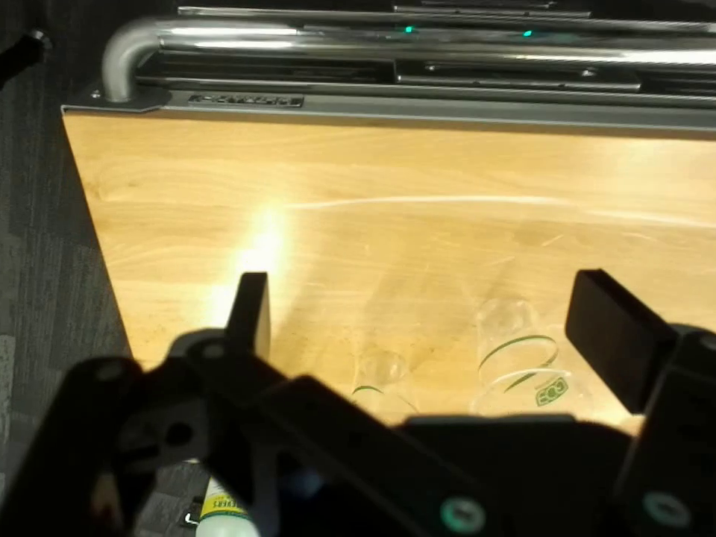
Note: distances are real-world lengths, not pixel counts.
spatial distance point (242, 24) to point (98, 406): 14 in
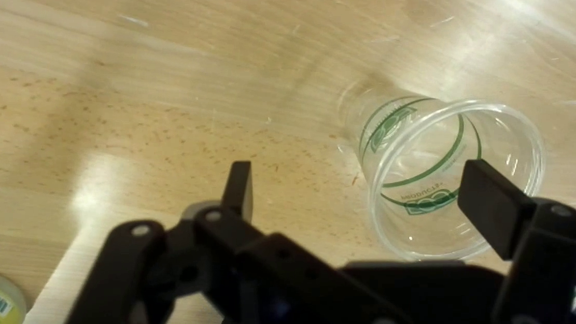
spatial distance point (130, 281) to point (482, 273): 3 in
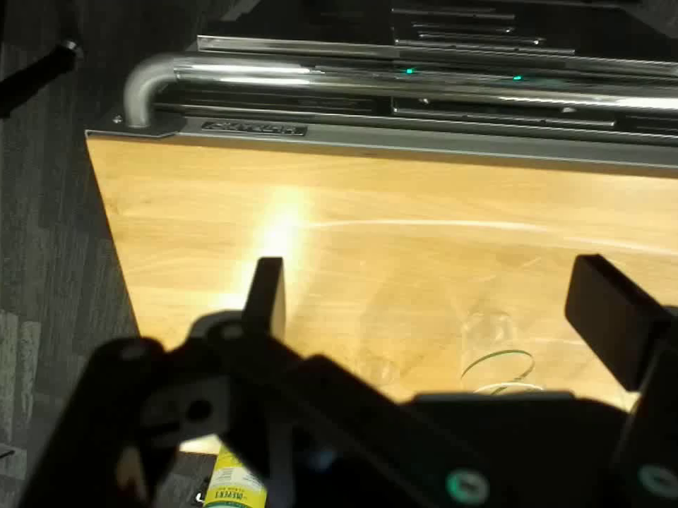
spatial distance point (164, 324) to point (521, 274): 15 in
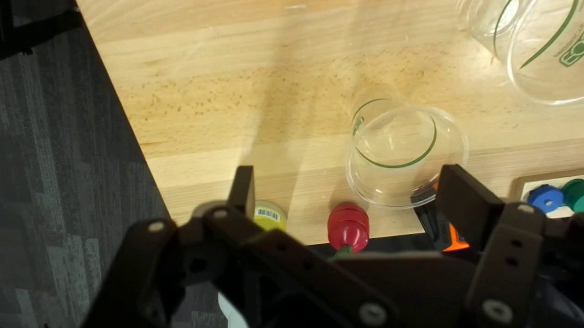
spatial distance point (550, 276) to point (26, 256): 84 in
